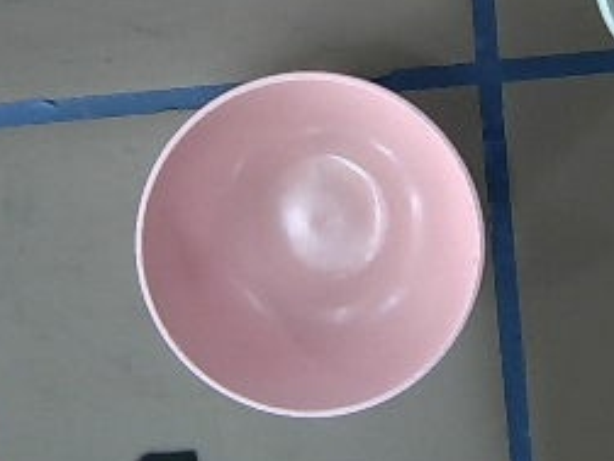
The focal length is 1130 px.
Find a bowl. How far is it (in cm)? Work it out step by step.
Location: (310, 242)
Edge pixels: (137, 245), (483, 245)
Apparent size = 483 − 137 = 346 px
Real size ≈ 13.3 cm
Depth = focal length × real size ÷ apparent size = 1130 × 13.3 ÷ 346 = 43.4 cm
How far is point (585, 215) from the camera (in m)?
0.49
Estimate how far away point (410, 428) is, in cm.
49.3
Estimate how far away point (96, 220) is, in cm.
48.7
